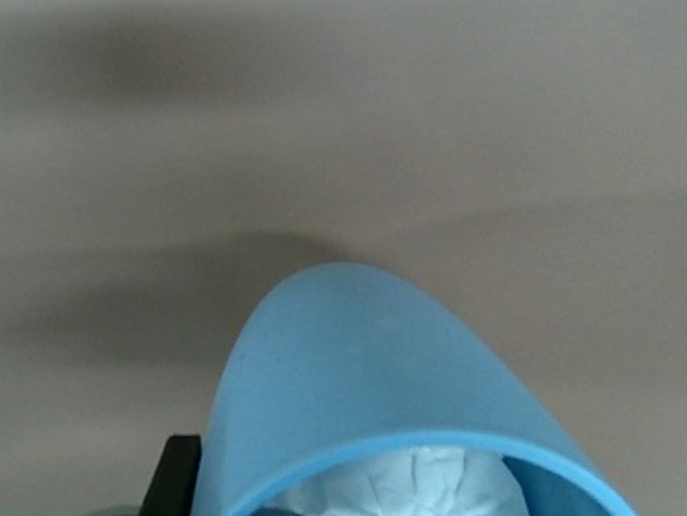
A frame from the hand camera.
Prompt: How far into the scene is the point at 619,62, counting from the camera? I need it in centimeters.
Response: 23.1

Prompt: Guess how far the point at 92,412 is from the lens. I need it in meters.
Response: 0.251

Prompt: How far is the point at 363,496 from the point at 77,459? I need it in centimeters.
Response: 13.2

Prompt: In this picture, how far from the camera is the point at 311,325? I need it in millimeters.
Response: 183

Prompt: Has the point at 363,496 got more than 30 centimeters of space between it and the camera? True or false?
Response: False

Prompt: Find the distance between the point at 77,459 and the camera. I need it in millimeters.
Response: 258

